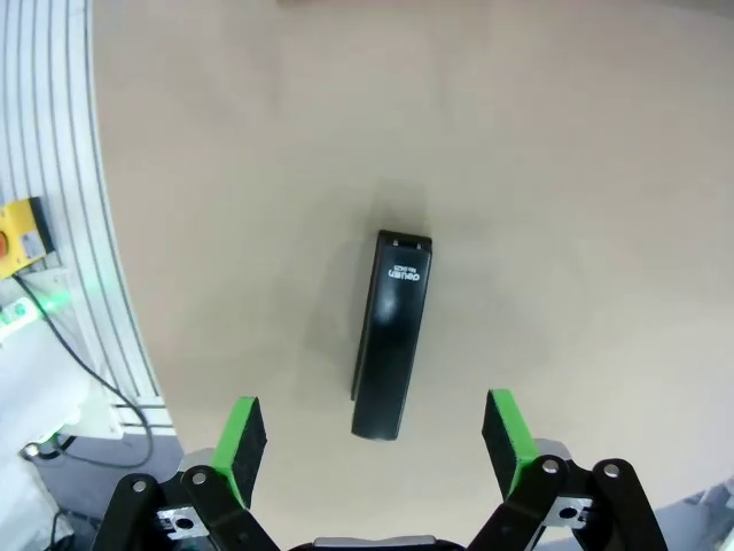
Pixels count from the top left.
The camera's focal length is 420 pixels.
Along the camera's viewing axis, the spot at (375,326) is 22.2 cm out.
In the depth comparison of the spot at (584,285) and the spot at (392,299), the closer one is the spot at (392,299).
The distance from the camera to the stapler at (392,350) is 22.3 cm.
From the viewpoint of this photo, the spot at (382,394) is 22.7 cm away.
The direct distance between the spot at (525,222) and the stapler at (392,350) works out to 11.4 cm.
